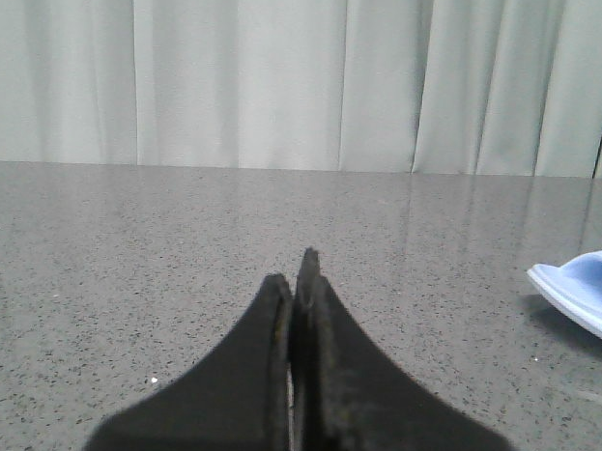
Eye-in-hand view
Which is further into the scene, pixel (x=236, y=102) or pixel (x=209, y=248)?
pixel (x=236, y=102)
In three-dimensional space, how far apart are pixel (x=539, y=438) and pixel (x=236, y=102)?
58.6 cm
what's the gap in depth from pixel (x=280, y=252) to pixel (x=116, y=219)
6.9 cm
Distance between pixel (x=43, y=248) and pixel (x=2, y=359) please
17.2 cm
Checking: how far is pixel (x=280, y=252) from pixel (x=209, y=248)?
6.7 cm
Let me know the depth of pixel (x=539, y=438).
23.6 cm
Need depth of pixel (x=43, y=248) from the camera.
43.0 cm
